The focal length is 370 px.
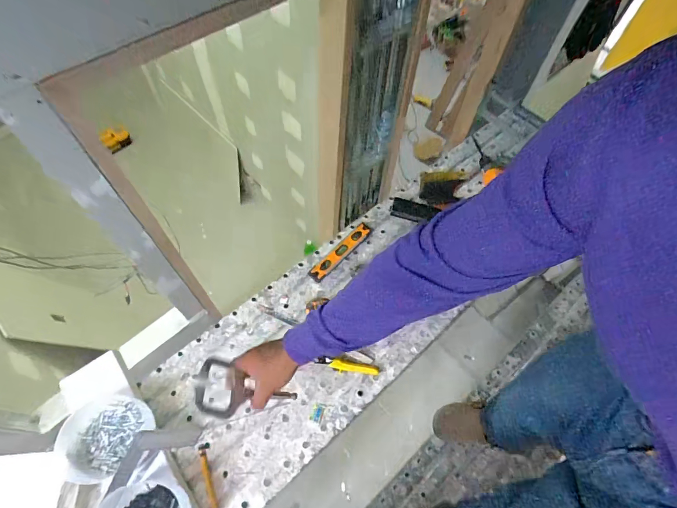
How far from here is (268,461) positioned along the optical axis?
2.525ft

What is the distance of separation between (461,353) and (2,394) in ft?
8.170

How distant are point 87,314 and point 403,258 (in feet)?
7.452

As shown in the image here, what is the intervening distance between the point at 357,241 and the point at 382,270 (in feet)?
1.868

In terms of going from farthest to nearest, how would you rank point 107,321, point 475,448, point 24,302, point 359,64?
point 107,321 > point 24,302 > point 359,64 > point 475,448

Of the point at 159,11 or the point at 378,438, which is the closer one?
the point at 159,11

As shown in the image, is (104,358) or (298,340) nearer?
(298,340)

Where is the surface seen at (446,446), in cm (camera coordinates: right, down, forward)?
(33.8, 60.2, 117.0)

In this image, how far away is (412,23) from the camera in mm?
1253

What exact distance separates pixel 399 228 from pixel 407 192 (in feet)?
0.454

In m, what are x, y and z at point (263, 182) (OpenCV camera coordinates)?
(-0.570, -0.539, 2.839)

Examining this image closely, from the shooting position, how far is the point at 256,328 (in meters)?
0.903

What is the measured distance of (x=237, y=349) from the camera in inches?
34.65

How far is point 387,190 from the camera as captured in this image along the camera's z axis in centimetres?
219.3

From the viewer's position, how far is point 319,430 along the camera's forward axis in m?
0.799

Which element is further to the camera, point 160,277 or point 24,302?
point 24,302

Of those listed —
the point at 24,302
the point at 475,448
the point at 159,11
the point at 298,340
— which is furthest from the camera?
the point at 24,302

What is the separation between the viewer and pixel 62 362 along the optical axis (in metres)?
1.675

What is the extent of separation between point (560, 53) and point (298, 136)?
4.490 ft

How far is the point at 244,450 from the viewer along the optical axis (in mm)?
780

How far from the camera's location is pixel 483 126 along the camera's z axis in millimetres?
1281

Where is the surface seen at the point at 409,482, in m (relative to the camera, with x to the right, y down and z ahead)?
(0.212, 0.679, 1.115)

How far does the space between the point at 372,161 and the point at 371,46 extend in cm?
68.0
